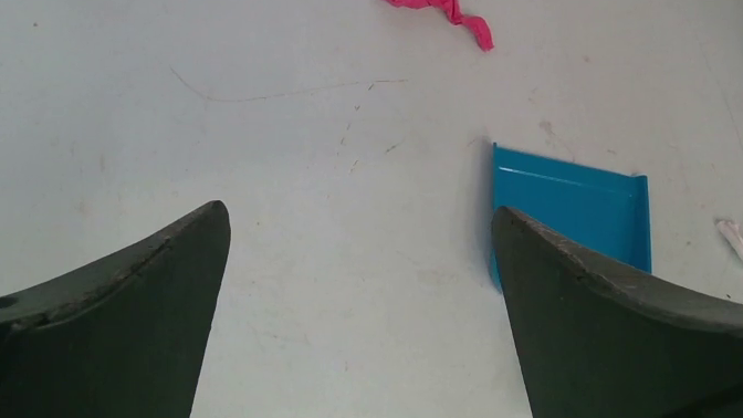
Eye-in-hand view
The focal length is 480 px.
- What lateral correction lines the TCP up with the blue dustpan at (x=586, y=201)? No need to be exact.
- right 0.17 m
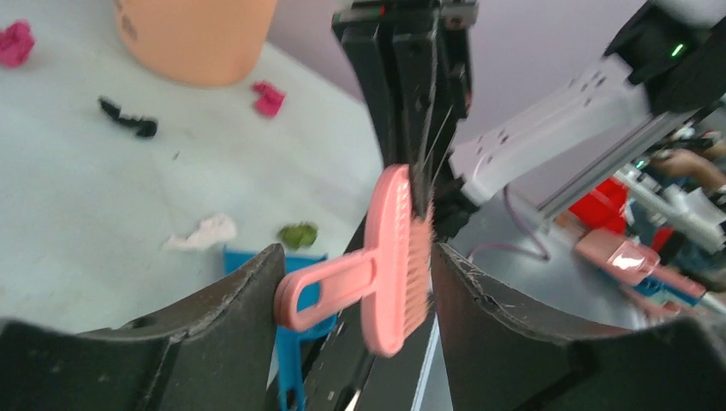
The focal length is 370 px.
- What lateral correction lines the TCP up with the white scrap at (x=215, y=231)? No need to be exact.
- left 0.17 m
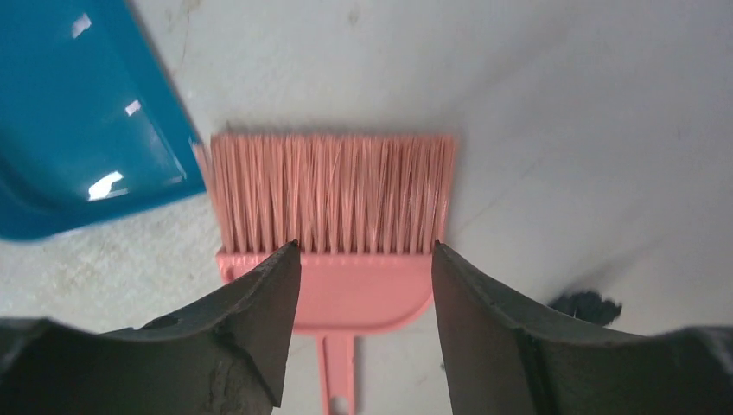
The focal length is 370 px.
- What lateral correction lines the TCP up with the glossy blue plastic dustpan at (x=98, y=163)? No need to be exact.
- left 0.13 m
